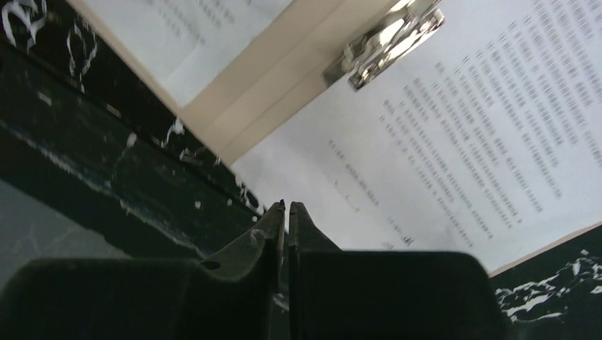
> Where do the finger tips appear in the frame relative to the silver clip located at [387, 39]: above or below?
below
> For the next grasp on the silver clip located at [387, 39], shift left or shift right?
right
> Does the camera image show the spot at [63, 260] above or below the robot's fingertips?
below
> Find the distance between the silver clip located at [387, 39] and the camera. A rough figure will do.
204 millimeters
